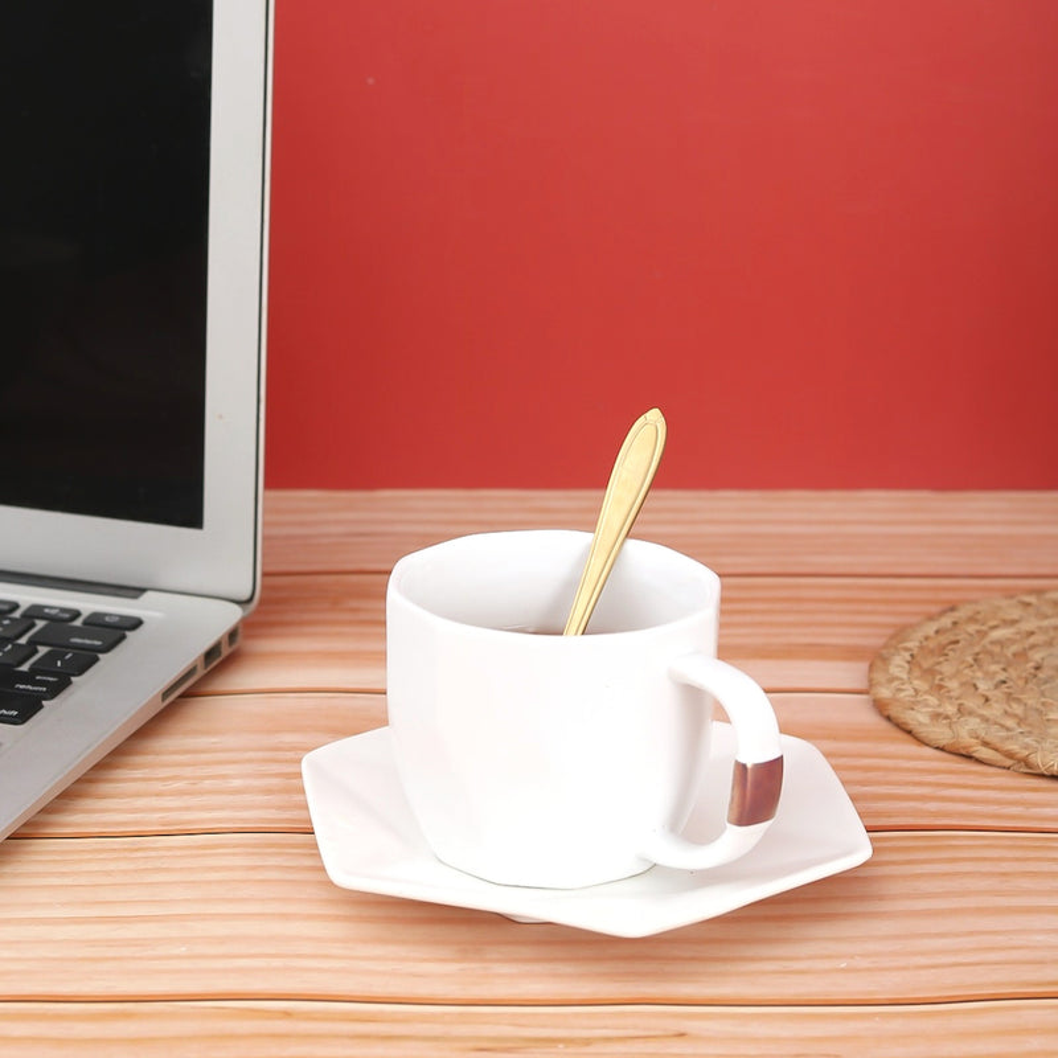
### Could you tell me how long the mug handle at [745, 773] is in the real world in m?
0.048 m.

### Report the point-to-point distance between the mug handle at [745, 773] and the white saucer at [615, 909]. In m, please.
0.050 m.

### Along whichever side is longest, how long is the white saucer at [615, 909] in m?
0.145 m.

